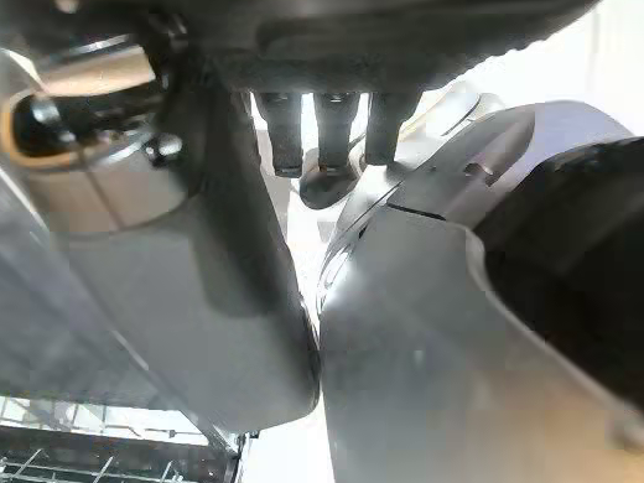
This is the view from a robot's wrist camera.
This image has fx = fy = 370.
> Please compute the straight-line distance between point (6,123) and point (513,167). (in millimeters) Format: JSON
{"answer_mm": 106}
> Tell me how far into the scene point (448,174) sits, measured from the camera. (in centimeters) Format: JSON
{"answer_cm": 11.7}
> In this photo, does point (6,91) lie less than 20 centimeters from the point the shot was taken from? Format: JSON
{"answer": true}
